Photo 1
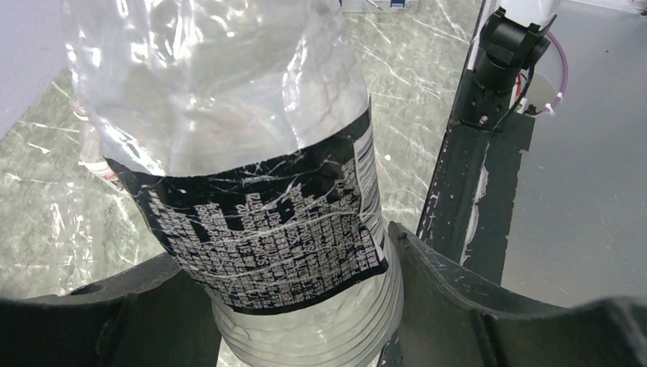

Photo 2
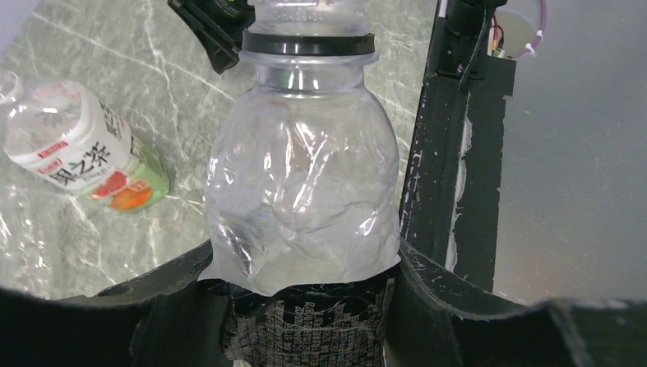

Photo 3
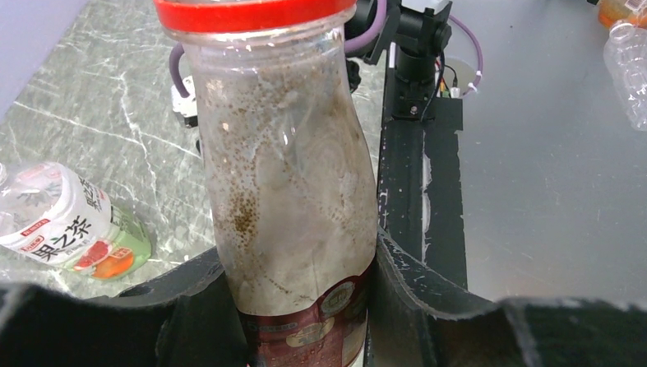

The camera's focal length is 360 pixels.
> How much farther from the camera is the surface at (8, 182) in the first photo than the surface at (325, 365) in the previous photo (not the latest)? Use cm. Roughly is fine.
48
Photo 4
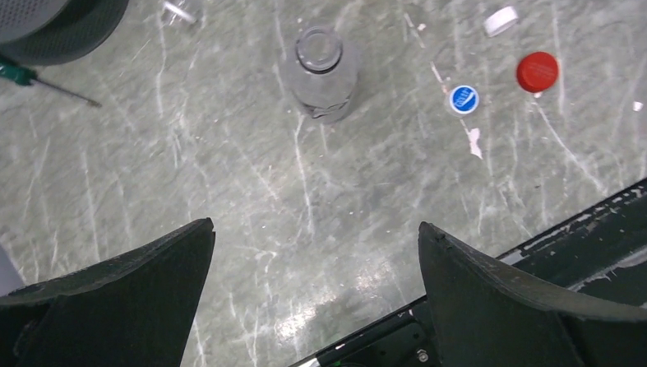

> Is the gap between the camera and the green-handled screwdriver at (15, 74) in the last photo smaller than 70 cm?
Yep.
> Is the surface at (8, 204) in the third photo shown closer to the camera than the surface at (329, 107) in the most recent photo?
Nope.
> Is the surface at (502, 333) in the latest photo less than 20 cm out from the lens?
Yep.
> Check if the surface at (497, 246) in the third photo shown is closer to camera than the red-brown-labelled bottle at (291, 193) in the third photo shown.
Nope.
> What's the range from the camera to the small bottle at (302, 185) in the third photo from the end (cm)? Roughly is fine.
8
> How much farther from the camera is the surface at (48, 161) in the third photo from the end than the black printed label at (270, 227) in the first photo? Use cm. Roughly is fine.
26
